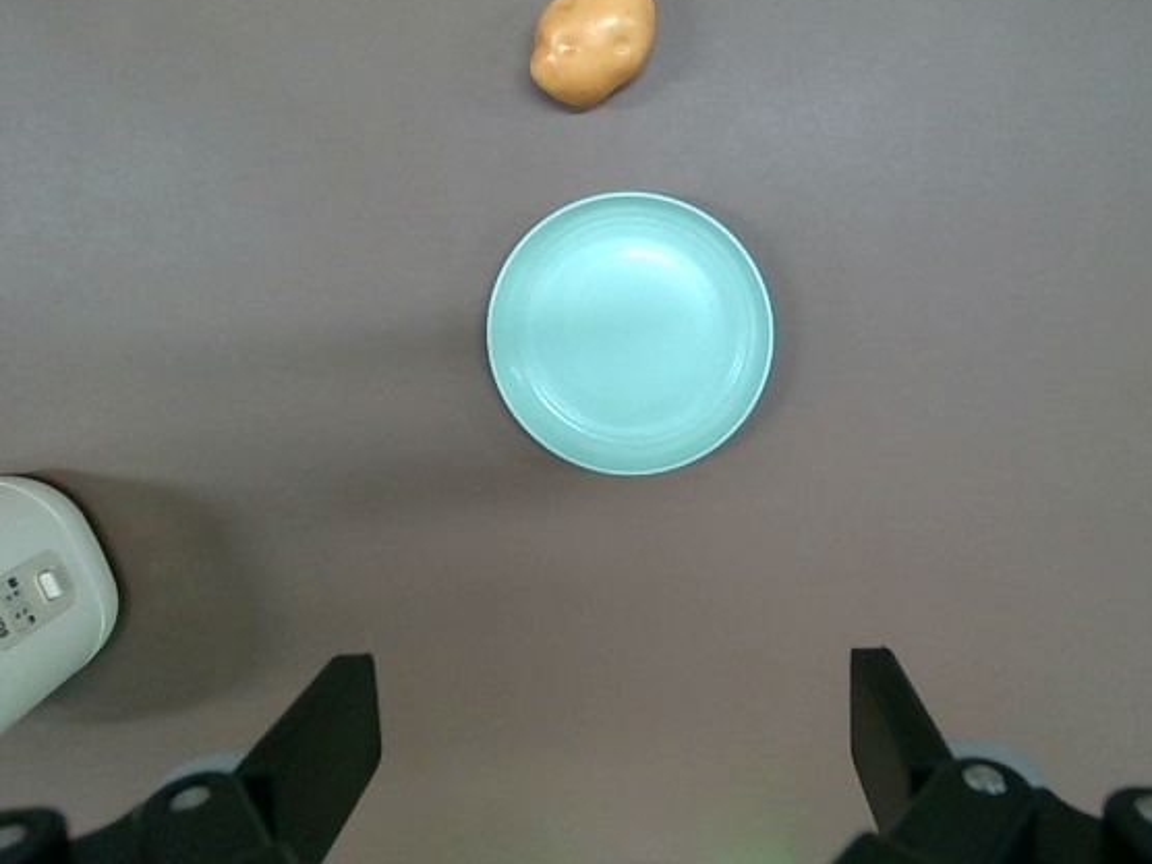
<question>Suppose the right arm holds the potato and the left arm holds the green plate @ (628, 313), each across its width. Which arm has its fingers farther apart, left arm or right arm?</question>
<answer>Left arm</answer>
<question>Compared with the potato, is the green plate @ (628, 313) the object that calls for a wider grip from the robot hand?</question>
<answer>Yes</answer>
